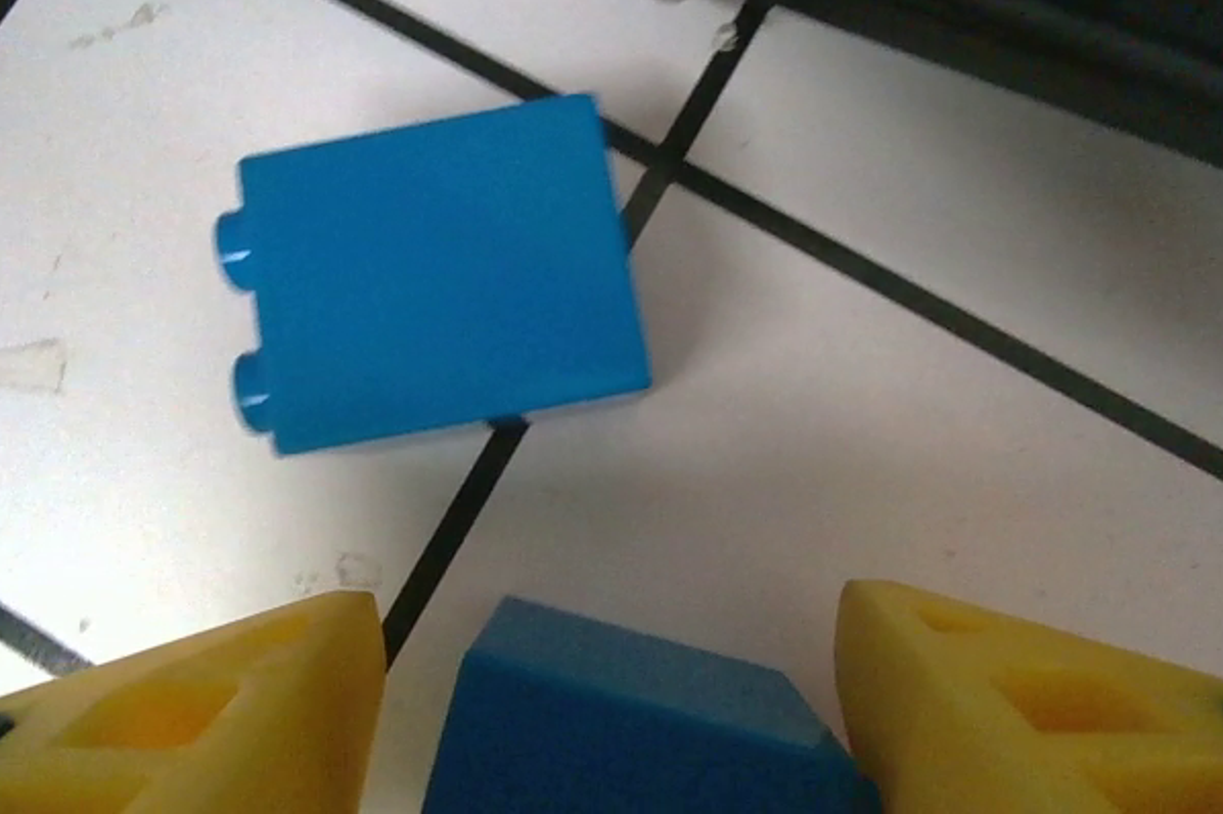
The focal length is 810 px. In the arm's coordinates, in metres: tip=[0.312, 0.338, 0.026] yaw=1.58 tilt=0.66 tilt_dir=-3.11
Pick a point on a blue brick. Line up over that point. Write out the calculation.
Blue brick: pixel (628, 722)
Spot straight below the gripper: (604, 630)
Offset right in the image ≈ 0.002 m
Offset up in the image ≈ -0.005 m
Image right, in the arm's axes = (cos(yaw), sin(yaw)) = (cos(1.58), sin(1.58)) = (-0.009, 1.000)
Image up, in the arm's axes = (-sin(yaw), cos(yaw)) = (-1.000, -0.009)
Move = offset right × image right + offset up × image up = 0.002 × (-0.009, 1.000) + (-0.005) × (-1.000, -0.009) = (0.005, 0.002) m
New position = tip + move = (0.312, 0.338) + (0.005, 0.002) = (0.317, 0.340) m
Length of the move = √(0.005² + 0.002²) = 0.005 m
Lined up to begin with (within 0.02 m)? 0.005 < 0.02, so yes
